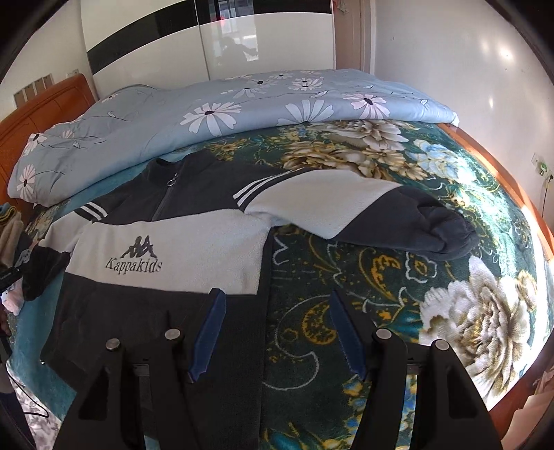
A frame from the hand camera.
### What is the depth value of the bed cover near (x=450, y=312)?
185 millimeters

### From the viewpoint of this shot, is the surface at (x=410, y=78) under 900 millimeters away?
No

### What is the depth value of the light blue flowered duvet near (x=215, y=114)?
501 millimeters

